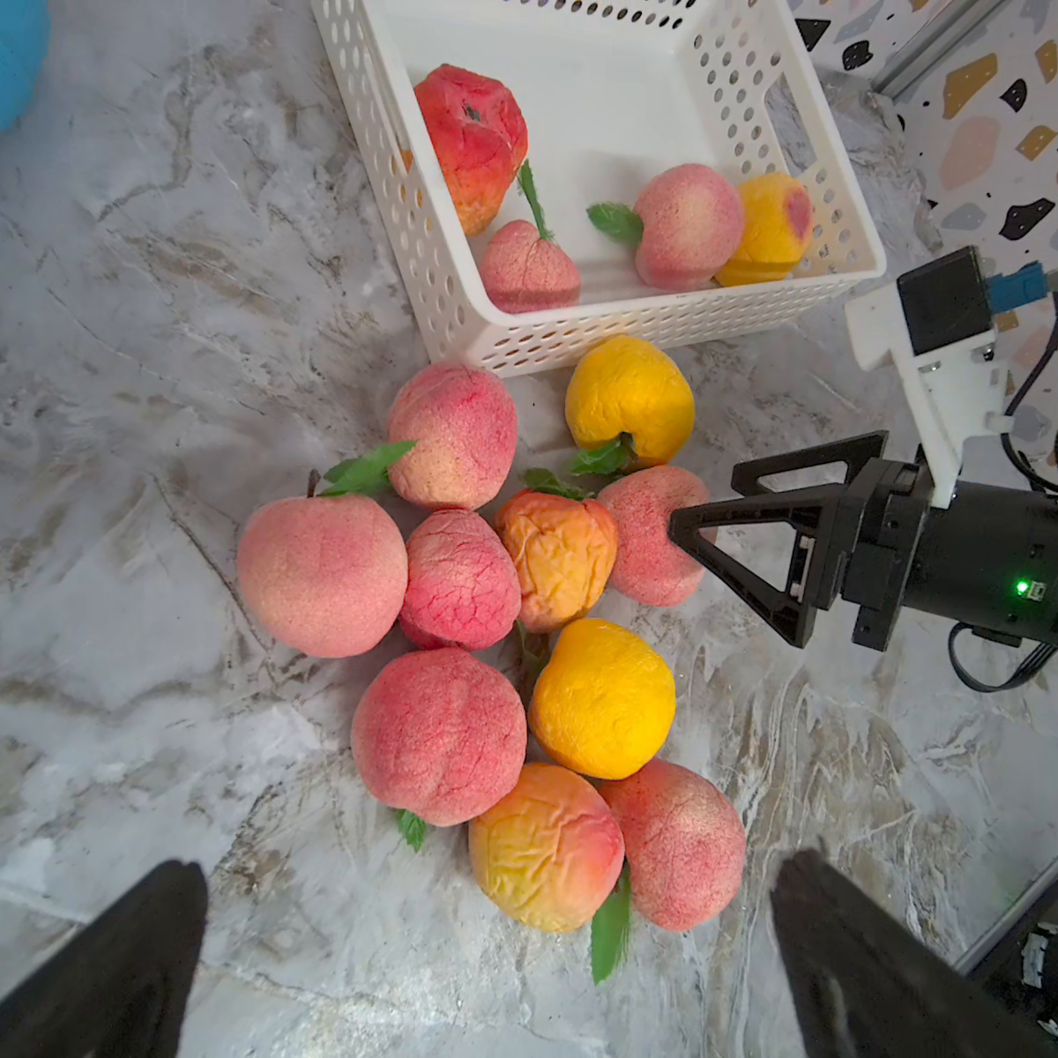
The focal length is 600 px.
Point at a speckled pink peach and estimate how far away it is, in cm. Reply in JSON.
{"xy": [437, 721], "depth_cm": 23.5}
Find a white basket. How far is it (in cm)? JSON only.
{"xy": [637, 82], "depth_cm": 46.1}
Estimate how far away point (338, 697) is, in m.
0.28
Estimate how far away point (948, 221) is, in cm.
66.7
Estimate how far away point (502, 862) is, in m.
0.25
